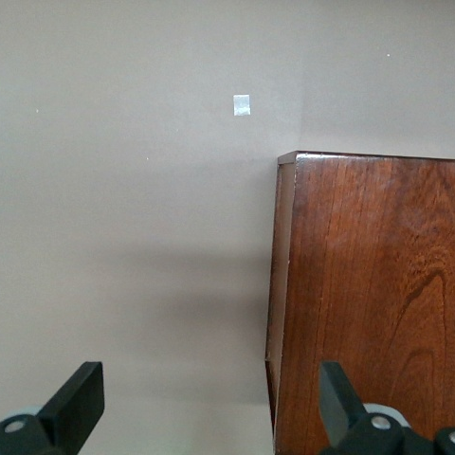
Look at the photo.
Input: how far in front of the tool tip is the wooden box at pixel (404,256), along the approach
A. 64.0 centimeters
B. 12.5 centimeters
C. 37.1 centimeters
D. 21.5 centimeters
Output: D
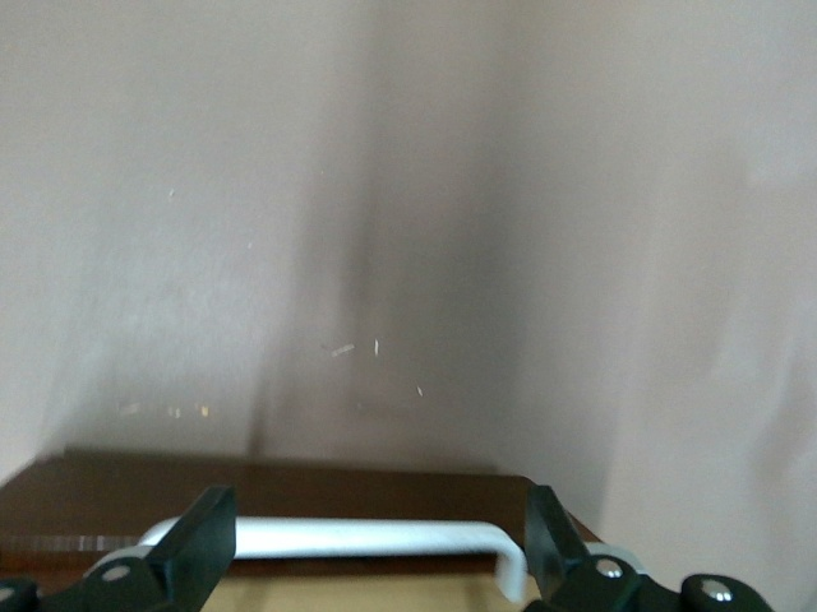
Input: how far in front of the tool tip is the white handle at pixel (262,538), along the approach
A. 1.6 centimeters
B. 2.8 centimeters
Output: B
